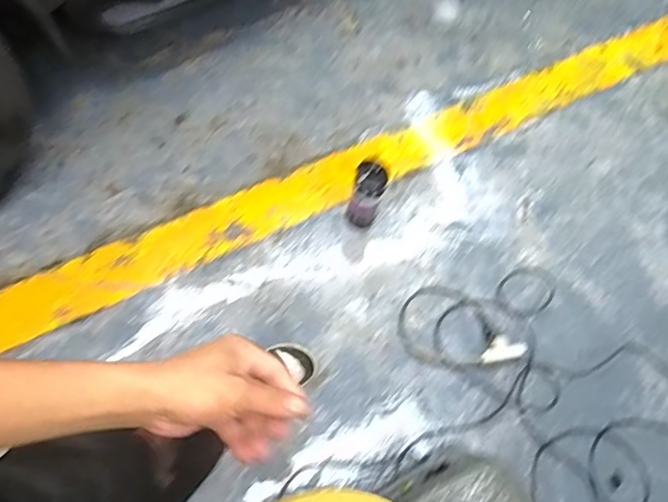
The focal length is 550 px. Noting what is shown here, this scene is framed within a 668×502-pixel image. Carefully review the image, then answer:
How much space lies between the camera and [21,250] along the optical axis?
4.523ft

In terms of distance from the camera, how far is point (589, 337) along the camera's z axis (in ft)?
4.484

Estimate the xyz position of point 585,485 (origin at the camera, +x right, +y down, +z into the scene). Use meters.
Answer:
(0.564, 0.526, 1.239)

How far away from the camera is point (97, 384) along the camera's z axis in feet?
1.250

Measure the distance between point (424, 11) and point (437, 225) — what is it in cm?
74.9

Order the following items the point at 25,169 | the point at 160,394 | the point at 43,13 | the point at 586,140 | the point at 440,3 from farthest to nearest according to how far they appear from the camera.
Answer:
the point at 440,3
the point at 586,140
the point at 25,169
the point at 43,13
the point at 160,394

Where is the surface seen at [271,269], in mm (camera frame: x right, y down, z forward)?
(-158, 48, 1402)

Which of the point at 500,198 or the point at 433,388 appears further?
the point at 500,198

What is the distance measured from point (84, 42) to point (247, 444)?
1449 mm

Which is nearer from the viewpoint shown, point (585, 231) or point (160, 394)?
point (160, 394)

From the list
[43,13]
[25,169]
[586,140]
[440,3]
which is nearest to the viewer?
[43,13]

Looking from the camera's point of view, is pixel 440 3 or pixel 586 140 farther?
pixel 440 3

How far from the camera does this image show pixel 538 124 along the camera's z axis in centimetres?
162.8

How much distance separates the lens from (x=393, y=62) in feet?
5.532

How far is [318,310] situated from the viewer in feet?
4.477

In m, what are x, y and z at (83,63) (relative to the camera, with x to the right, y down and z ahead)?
(-0.702, -0.524, 1.545)

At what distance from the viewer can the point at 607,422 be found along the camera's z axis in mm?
1288

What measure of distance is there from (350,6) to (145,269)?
104.6 cm

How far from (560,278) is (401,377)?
50.1 cm

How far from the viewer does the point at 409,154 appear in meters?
1.570

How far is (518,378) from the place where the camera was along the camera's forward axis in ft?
4.332

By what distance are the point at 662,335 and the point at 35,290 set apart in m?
1.543

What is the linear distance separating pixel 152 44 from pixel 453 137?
924mm
